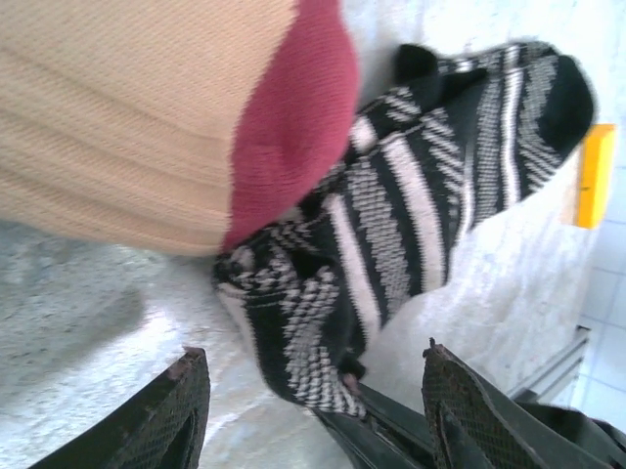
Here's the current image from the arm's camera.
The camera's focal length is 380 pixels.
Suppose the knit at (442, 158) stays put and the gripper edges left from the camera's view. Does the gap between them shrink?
No.
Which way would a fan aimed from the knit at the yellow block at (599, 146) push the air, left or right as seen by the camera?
Right.
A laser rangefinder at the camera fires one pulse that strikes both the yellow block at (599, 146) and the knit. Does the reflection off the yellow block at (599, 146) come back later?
Yes.
